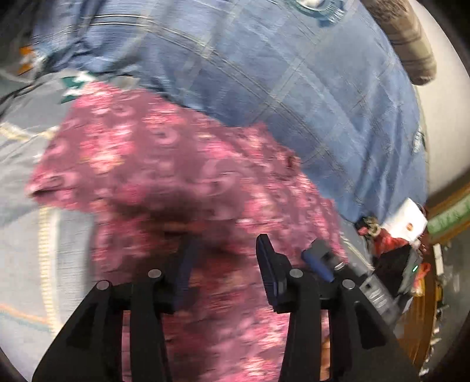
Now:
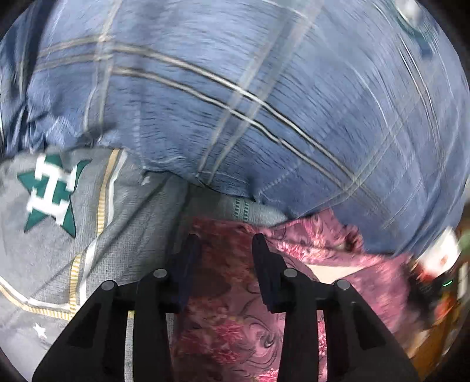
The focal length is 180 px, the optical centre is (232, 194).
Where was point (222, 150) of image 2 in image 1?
[193, 74]
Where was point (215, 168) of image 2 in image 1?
[188, 87]
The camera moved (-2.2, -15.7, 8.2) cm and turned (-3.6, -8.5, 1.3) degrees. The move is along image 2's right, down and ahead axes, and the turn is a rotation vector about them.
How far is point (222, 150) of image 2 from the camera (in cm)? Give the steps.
In image 1: (193, 74)
Lens distortion: too large to triangulate
Depth by eye ≈ 13.2 cm
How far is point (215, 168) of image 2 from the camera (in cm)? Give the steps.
In image 1: (188, 87)
Lens distortion: too large to triangulate
Depth by eye ≈ 15.2 cm
